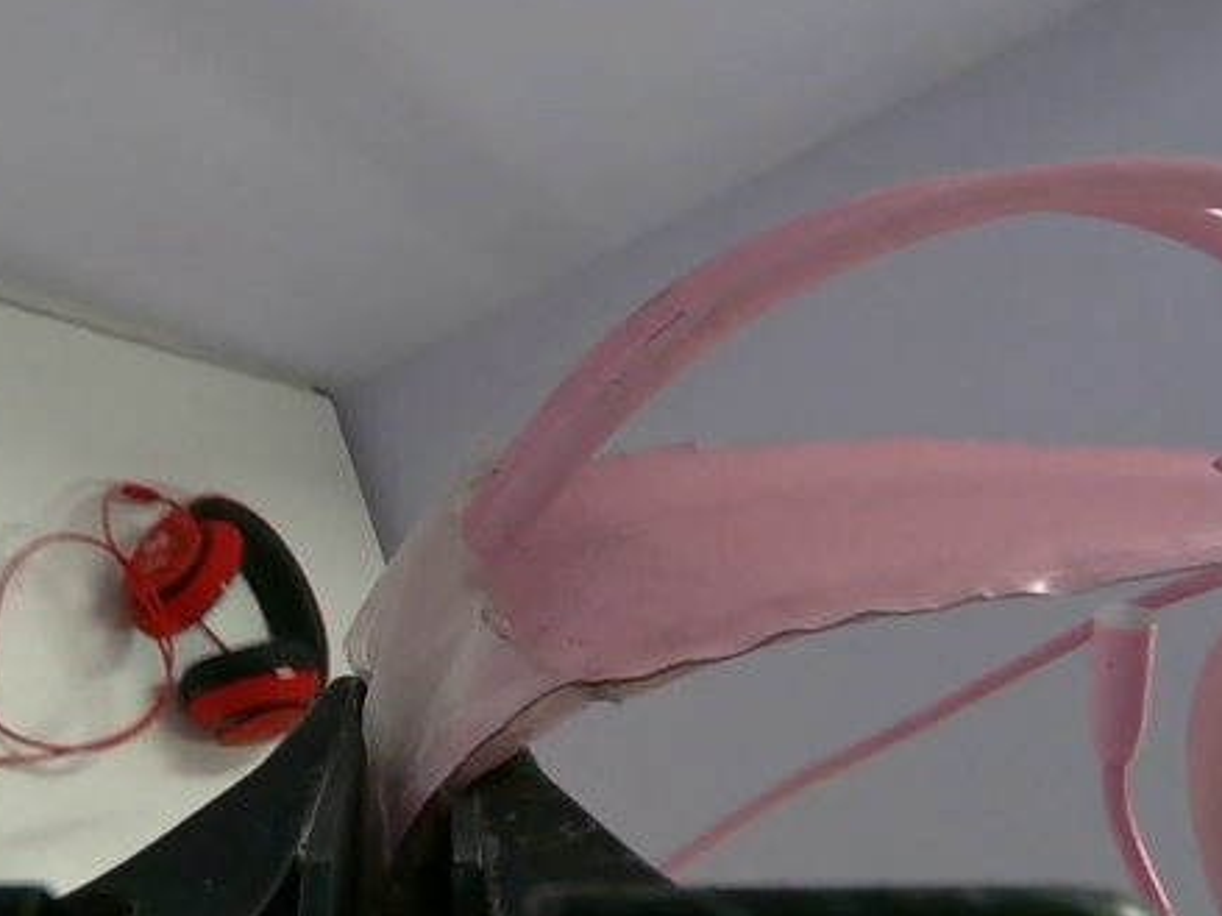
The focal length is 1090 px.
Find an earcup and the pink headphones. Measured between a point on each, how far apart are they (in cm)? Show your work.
Earcup: pixel (246, 697), depth ≈ 66.7 cm
Pink headphones: pixel (580, 577), depth ≈ 11.7 cm
Gap in the image plane ≈ 15.9 cm
Depth gap = 66.7 − 11.7 = 55.0 cm
Total distance = √(gap in the image plane² + depth gap²) = √(15.9² + 55.0²) = 57.3 cm
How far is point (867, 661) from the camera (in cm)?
86.2
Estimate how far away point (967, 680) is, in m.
0.823
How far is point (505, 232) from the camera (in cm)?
86.6
